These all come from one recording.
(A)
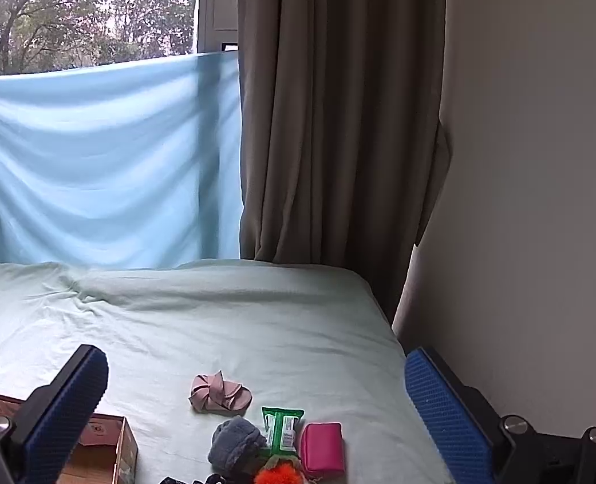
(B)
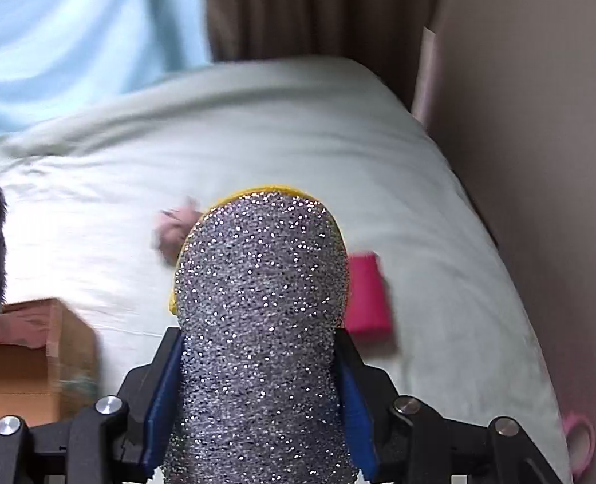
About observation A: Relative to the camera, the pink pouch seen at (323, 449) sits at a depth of 20 inches.
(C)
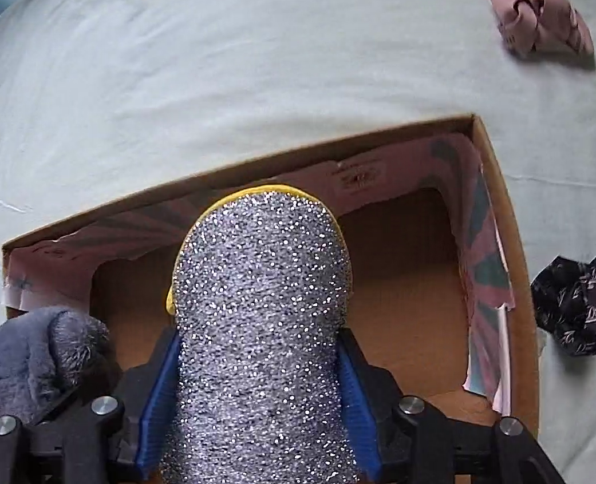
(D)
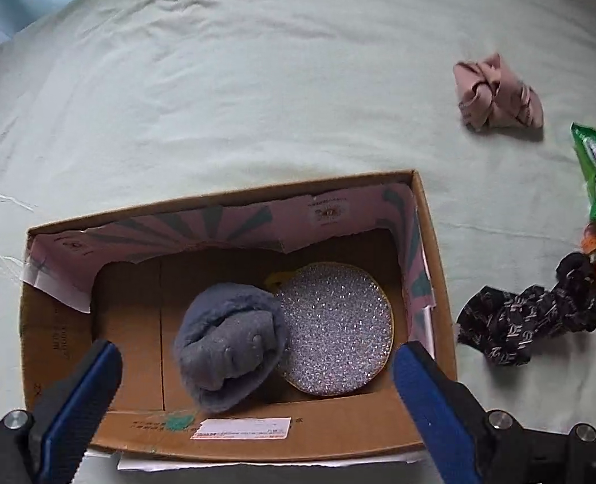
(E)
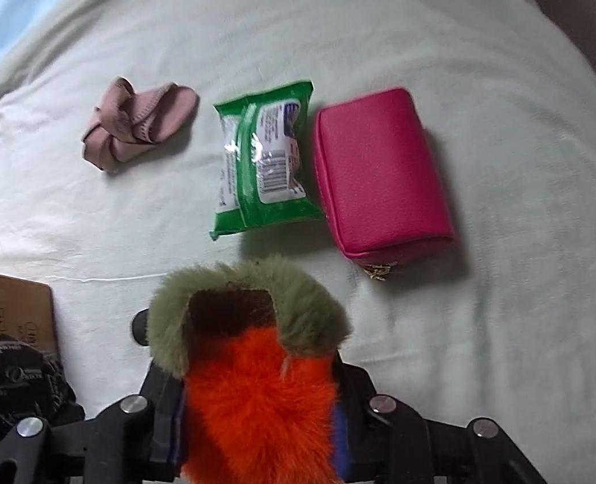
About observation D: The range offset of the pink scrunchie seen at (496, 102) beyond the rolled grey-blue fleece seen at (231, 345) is 3 inches.
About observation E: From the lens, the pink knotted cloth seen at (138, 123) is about 10 inches away.
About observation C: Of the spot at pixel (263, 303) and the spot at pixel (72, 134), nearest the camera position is the spot at pixel (263, 303).
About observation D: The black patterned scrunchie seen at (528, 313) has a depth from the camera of 9 inches.
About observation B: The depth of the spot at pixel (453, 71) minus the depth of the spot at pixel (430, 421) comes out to 24 inches.
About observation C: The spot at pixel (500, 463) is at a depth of 2 inches.
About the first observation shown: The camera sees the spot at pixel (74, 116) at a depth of 36 inches.
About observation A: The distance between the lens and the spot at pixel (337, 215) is 41 inches.
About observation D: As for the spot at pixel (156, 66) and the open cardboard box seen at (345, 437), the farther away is the spot at pixel (156, 66).
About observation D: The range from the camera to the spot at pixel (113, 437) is 8 inches.
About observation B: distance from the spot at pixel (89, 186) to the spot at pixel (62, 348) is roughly 13 inches
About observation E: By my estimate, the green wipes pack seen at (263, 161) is 8 inches from the camera.
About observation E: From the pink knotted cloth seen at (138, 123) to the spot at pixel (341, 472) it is 11 inches.
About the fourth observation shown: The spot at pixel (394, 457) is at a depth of 7 inches.
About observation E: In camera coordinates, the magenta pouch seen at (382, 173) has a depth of 7 inches.
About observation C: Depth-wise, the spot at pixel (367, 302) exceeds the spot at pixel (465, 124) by 4 inches.
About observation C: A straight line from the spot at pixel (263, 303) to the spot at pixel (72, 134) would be 13 inches long.
